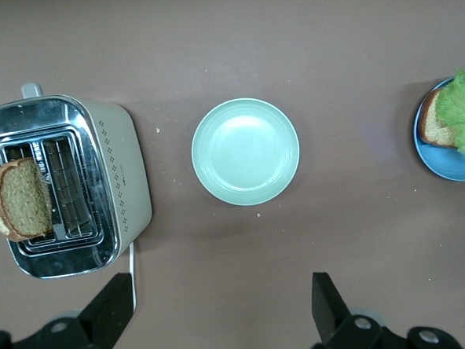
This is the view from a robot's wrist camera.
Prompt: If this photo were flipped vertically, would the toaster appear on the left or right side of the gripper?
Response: Left

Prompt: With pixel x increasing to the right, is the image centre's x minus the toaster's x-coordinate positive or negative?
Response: Positive

